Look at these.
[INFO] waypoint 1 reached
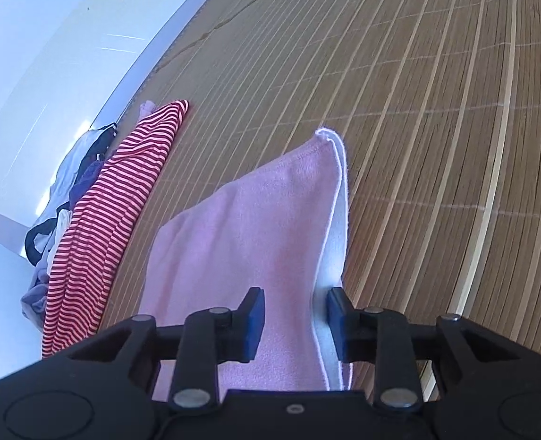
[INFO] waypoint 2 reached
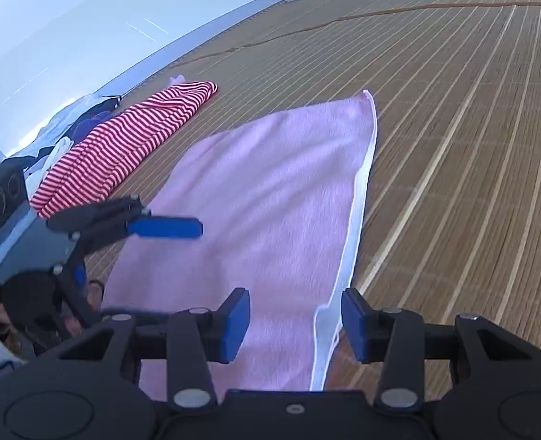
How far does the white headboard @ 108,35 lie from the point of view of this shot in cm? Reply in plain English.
The white headboard @ 108,35 is at a depth of 132.4 cm.
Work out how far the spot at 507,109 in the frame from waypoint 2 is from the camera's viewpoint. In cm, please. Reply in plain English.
The range from the camera to the spot at 507,109 in the frame from waypoint 2 is 25.5 cm.
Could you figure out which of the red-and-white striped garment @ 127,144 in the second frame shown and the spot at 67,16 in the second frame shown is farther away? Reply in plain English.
Checking the red-and-white striped garment @ 127,144 in the second frame shown against the spot at 67,16 in the second frame shown, the farther from the camera turns out to be the spot at 67,16 in the second frame shown.
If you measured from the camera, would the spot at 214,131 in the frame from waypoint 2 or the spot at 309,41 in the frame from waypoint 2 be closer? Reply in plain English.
Looking at the spot at 214,131 in the frame from waypoint 2 and the spot at 309,41 in the frame from waypoint 2, the camera sits closer to the spot at 214,131 in the frame from waypoint 2.
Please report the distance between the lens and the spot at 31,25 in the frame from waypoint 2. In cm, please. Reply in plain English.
The camera sees the spot at 31,25 in the frame from waypoint 2 at a depth of 110.8 cm.
